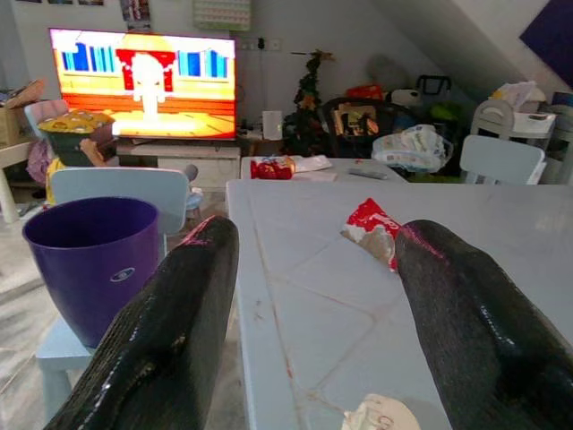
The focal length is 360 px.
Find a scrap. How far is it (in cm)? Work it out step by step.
Location: (380, 417)
Endpoints: (345, 412), (411, 412)
Apparent size = 411 - 345 = 66 px
Physical size ≈ 4.1 cm
Distance from the camera = focal length * physical size / apparent size = 360 * 4.1 / 66 = 22.4 cm
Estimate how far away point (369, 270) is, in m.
0.397
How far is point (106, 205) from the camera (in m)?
0.921
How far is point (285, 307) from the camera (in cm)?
33.1
